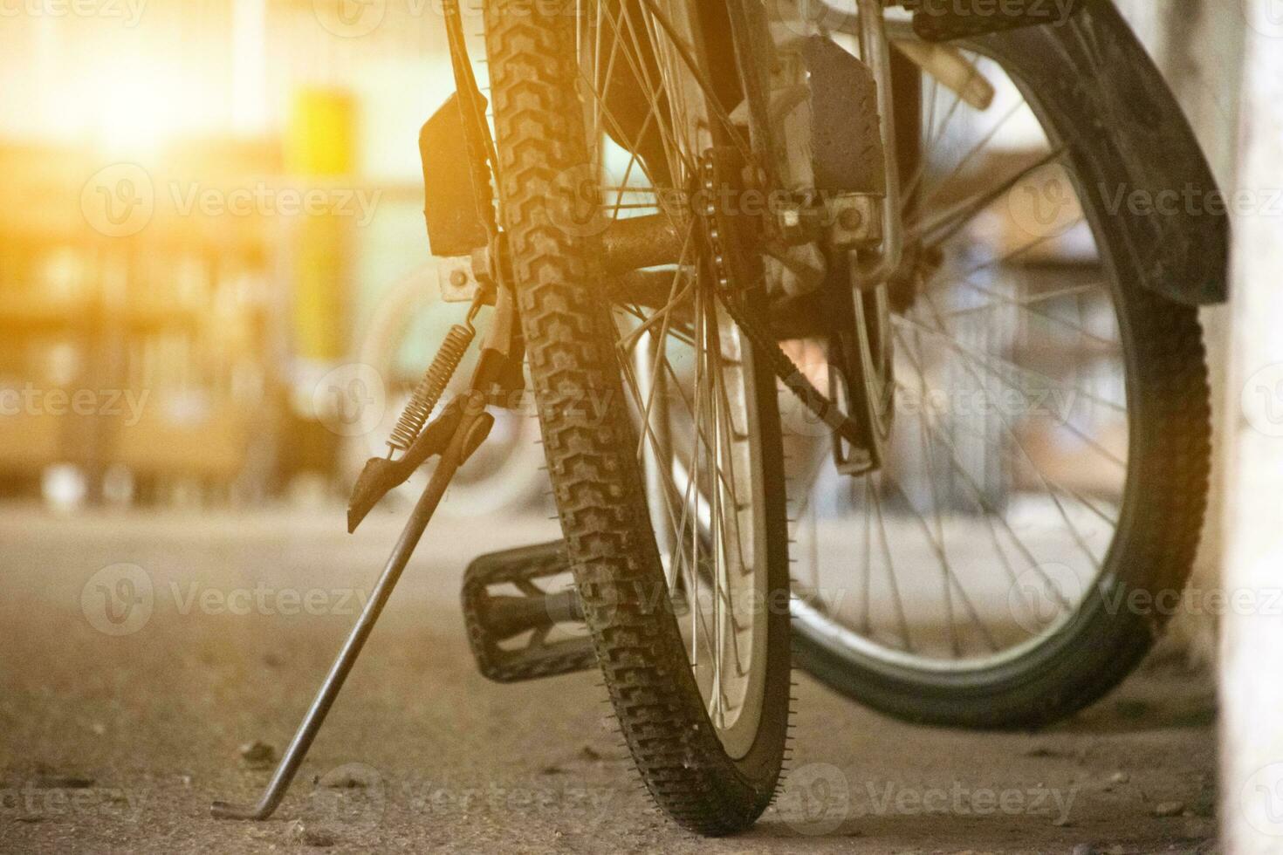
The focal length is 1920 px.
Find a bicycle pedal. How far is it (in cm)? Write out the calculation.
Position in the image: (524, 615)
Opposite edges: (499, 552), (551, 676)
Apparent span = sqrt((551 - 499)**2 + (676 - 552)**2) = 134 px
Real span ~ 7.2 cm
Depth = focal length * real span / apparent span = 1920 * 7.2 / 134 = 103.2 cm
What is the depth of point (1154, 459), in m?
1.197
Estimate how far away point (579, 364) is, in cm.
89.3
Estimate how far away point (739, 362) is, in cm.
104.5
